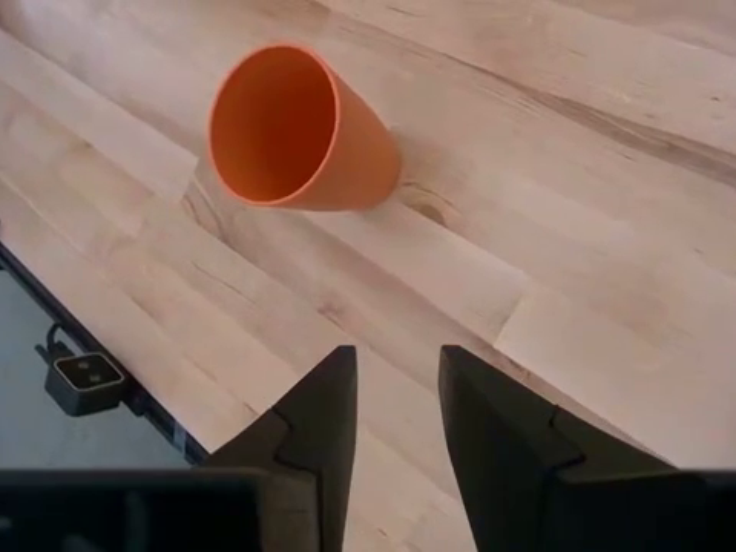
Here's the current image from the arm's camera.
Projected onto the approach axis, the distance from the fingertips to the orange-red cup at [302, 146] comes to 0.228 metres.
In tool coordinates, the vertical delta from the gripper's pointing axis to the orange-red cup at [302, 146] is 0.024 metres up.
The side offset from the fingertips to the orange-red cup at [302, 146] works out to 0.044 metres to the left.
